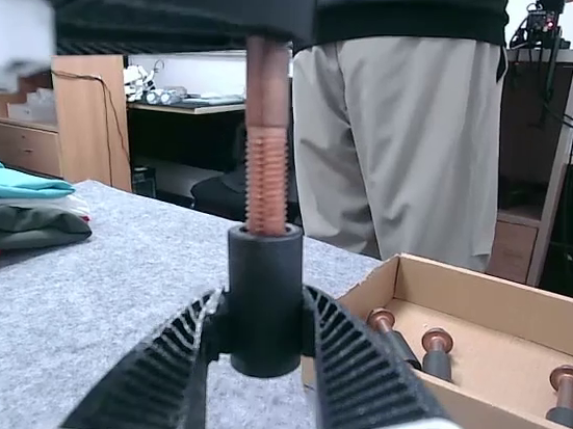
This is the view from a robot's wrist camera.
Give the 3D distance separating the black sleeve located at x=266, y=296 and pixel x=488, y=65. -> 594 mm or so.
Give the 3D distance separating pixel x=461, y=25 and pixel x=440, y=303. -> 382 mm or so.
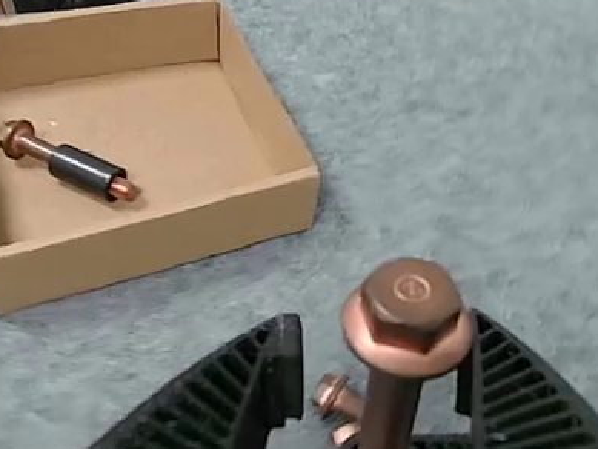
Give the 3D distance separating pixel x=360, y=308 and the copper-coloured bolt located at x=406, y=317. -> 11 mm or so.
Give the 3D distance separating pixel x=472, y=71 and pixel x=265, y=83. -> 163 mm or so.
